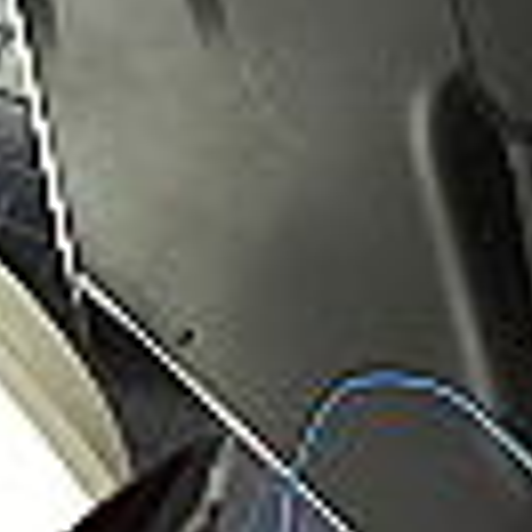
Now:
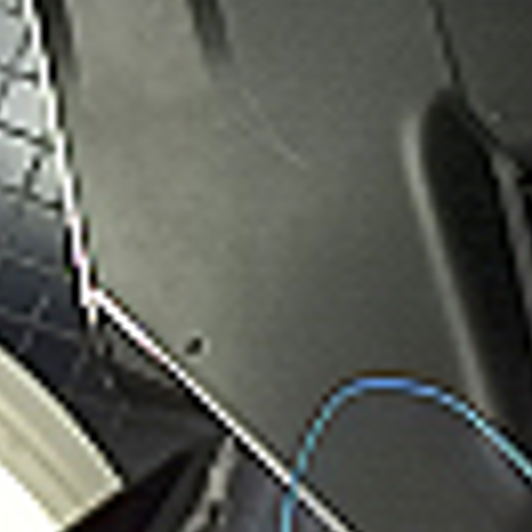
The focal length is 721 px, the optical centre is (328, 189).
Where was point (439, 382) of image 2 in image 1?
[439, 374]
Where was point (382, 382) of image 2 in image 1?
[384, 375]
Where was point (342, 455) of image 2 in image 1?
[343, 450]
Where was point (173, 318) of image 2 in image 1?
[164, 309]
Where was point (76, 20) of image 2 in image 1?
out of view
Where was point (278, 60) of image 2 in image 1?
[277, 31]
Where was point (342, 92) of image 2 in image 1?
[346, 67]
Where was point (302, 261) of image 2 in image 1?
[300, 249]
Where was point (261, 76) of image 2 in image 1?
[259, 48]
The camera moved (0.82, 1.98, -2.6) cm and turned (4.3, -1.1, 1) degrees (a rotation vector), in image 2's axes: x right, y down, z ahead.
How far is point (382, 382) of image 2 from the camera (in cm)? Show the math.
Same point in image 1: (384, 375)
Lens distortion: small
With the camera's turn undone = (384, 375) rotated by (-4.3, 1.1, -1) degrees = (403, 433)
Disparity in y = 433 - 382 = 51 px
Pixels from centre = 433 - 189 = 244 px
Depth = (focal length · move down - pixels from centre · move ahead) / disparity = (721 · 1.98 - 244 · (-2.6)) / 51 = (1427.58 - (-634.4)) / 51 = 2061.98 / 51 = 40.4 cm
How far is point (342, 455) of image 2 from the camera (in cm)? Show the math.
Same point in image 1: (343, 450)
Lens distortion: small
With the camera's turn undone = (343, 450) rotated by (-4.3, 1.1, -1) degrees = (363, 513)
Disparity in y = 513 - 455 = 58 px
Pixels from centre = 513 - 189 = 324 px
Depth = (focal length · move down - pixels from centre · move ahead) / disparity = (721 · 1.98 - 324 · (-2.6)) / 58 = (1427.58 - (-842.4)) / 58 = 2269.98 / 58 = 39.1 cm
